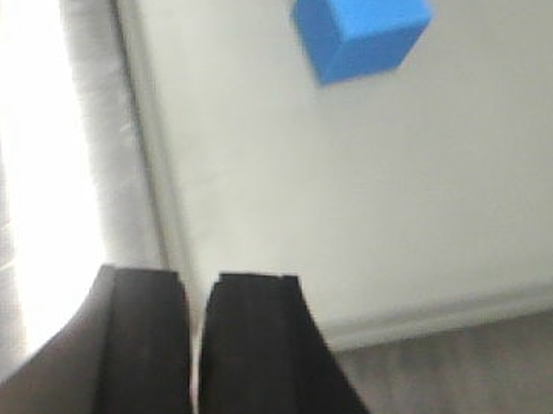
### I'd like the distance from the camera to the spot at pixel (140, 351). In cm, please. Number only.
9.8

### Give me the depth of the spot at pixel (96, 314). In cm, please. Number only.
10.3

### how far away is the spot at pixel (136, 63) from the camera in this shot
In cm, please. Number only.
27.3

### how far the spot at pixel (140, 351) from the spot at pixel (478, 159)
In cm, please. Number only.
23.0

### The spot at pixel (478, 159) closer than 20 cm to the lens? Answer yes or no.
No.

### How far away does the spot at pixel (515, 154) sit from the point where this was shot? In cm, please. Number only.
30.9

